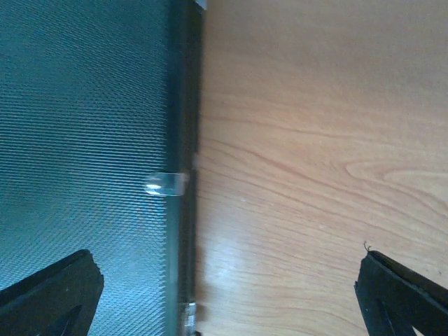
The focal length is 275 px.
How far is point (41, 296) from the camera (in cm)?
6.6
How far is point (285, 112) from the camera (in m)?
0.180
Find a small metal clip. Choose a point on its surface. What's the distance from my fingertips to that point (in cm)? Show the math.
Where the fingertips would meet: at (227, 264), depth ≈ 9.5 cm
Small metal clip: at (166, 184), depth ≈ 13.3 cm
Ahead = object depth - fingertip depth = 13.3 - 9.5 = 3.8 cm
Right of the fingertips ≈ -2.9 cm
Down from the fingertips ≈ -2.6 cm
Distance = sqrt(ahead^2 + right^2 + down^2) = sqrt(3.8^2 + (-2.9)^2 + (-2.6)^2) = 5.4 cm
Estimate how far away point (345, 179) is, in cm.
18.6
